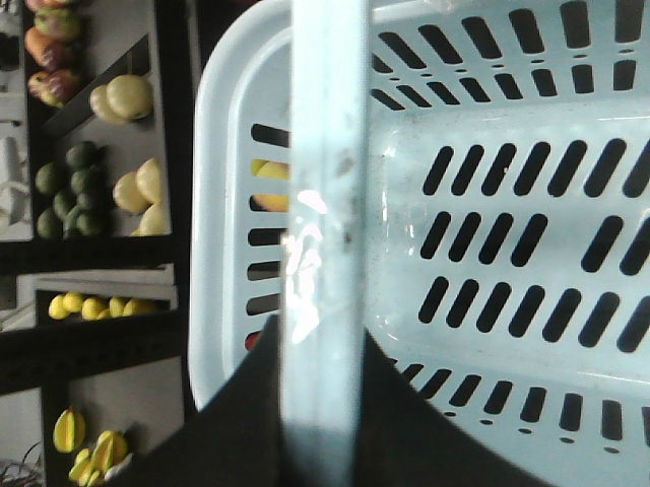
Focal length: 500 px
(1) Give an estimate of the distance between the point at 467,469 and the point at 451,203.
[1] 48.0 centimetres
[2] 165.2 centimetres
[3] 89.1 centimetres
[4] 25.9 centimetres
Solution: [4] 25.9 centimetres
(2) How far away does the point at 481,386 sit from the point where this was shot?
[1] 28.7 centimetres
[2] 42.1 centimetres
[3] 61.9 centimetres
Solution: [1] 28.7 centimetres
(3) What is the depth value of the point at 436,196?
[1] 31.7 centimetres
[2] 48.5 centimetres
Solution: [1] 31.7 centimetres
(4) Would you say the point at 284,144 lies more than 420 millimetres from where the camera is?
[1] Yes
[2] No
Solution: [2] No
